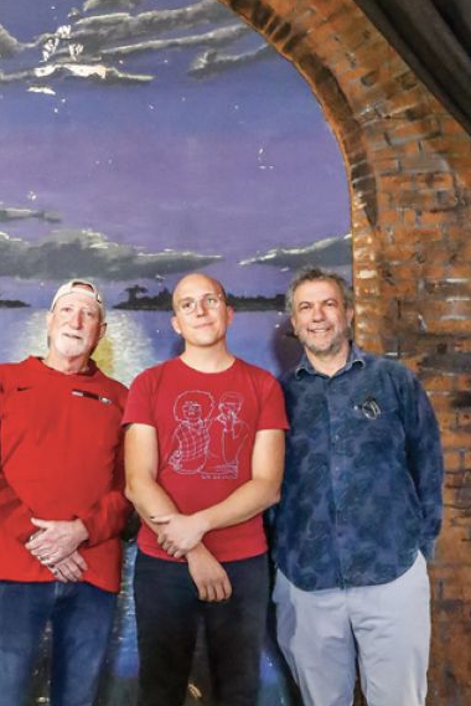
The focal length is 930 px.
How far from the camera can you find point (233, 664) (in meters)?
2.58

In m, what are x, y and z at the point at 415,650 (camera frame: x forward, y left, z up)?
(2.63, -0.50, -0.83)

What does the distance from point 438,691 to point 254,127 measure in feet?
6.65

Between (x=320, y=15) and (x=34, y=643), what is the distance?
229 centimetres

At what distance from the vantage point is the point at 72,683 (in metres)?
2.61

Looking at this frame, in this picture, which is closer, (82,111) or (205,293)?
(205,293)

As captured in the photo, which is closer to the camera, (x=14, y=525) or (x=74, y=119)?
(x=14, y=525)

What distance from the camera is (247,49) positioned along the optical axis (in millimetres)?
3308

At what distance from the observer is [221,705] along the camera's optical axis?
2.58 m

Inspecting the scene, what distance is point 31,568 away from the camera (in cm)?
252

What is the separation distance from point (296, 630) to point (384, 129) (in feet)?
5.65

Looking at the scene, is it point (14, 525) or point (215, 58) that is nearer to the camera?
point (14, 525)

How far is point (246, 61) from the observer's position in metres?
3.31

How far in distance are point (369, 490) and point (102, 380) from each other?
2.78 ft

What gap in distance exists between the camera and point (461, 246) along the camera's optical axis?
326 centimetres

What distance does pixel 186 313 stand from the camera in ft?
8.77

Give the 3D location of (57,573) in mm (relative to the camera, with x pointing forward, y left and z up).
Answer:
(2543, 494, -611)

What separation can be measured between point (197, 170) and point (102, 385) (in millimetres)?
942

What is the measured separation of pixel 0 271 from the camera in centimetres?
322

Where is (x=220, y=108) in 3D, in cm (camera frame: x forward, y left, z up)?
(330, 6, 87)

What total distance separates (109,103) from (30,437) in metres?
1.31
